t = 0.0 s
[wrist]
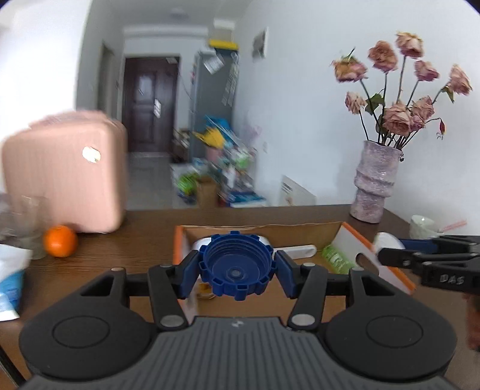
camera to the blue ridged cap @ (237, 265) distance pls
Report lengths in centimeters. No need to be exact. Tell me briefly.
Around 14 centimeters.
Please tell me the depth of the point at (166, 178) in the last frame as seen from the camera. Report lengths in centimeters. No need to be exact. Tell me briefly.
Somewhere near 314 centimeters.
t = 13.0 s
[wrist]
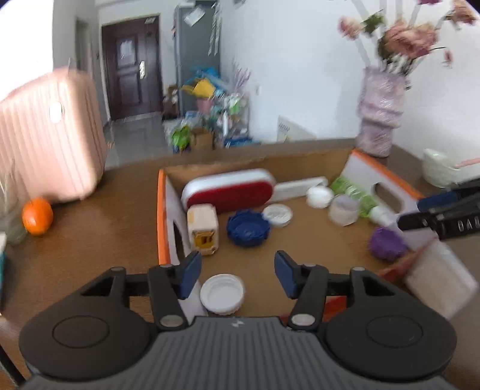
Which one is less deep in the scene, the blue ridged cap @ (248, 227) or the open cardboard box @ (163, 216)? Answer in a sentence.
Pretty sure it's the open cardboard box.
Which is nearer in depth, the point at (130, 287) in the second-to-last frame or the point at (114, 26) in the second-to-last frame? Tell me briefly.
Should be the point at (130, 287) in the second-to-last frame.
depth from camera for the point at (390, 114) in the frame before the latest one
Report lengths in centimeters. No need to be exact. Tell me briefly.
36 centimeters from the camera.
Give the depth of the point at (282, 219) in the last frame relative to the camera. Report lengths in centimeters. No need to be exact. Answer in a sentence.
It's roughly 29 centimeters from the lens.
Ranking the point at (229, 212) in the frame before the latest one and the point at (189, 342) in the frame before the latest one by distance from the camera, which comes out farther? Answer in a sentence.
The point at (229, 212) in the frame before the latest one sits farther back.
